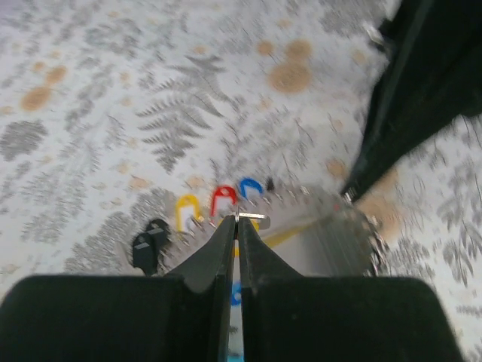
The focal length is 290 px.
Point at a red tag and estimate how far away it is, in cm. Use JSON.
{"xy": [224, 197], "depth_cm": 26.7}
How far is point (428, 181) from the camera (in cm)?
24.6
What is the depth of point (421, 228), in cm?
23.2
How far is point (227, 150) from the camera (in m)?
0.289
